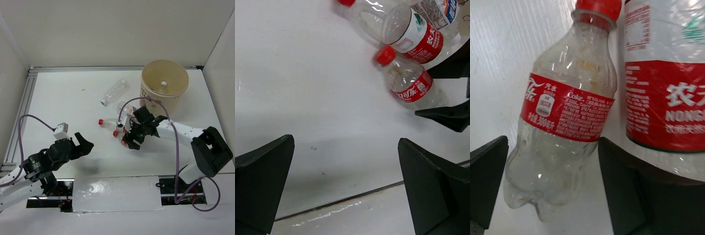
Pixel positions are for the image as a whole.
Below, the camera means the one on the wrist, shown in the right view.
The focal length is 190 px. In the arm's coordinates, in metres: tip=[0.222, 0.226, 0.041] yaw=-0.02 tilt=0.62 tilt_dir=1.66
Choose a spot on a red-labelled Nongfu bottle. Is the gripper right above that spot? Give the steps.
Red-labelled Nongfu bottle: at (668, 93)
Where the gripper would land: (552, 140)
Gap right in the image ≈ 0.067 m
Gap up in the image ≈ 0.042 m
Image right, in the arm's axes = (cos(yaw), sin(yaw)) = (cos(-0.02), sin(-0.02)) = (1.000, -0.020)
Image up, in the arm's axes = (-sin(yaw), cos(yaw)) = (0.020, 1.000)
Move = gap right × image right + gap up × image up = 0.067 × (1.000, -0.020) + 0.042 × (0.020, 1.000) = (0.068, 0.041) m
Goal = tip + move = (0.222, 0.226) + (0.068, 0.041) = (0.290, 0.267) m
Length of the move = √(0.068² + 0.041²) = 0.079 m
Lined up (within 0.02 m)? 0.079 ≥ 0.02, so no
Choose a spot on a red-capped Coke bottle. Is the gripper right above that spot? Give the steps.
Red-capped Coke bottle: at (562, 132)
Where the gripper would land: (552, 140)
Gap right in the image ≈ 0.011 m
Gap up in the image ≈ 0.018 m
Image right, in the arm's axes = (cos(yaw), sin(yaw)) = (cos(-0.02), sin(-0.02)) = (1.000, -0.020)
Image up, in the arm's axes = (-sin(yaw), cos(yaw)) = (0.020, 1.000)
Move = gap right × image right + gap up × image up = 0.011 × (1.000, -0.020) + 0.018 × (0.020, 1.000) = (0.011, 0.018) m
Goal = tip + move = (0.222, 0.226) + (0.011, 0.018) = (0.233, 0.244) m
Length of the move = √(0.011² + 0.018²) = 0.021 m
Lined up (within 0.02 m)? 0.021 ≥ 0.02, so no
